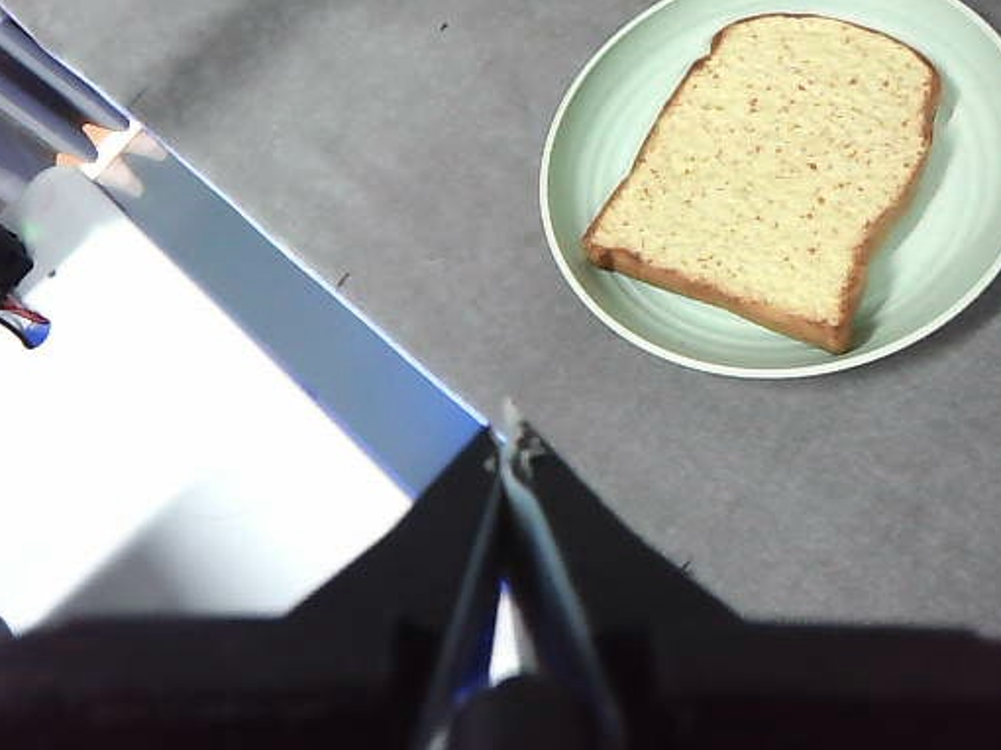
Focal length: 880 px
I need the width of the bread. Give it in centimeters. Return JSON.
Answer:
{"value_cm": 11.0}
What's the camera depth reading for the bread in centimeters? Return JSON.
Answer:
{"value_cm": 36.7}
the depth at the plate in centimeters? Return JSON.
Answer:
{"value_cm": 35.0}
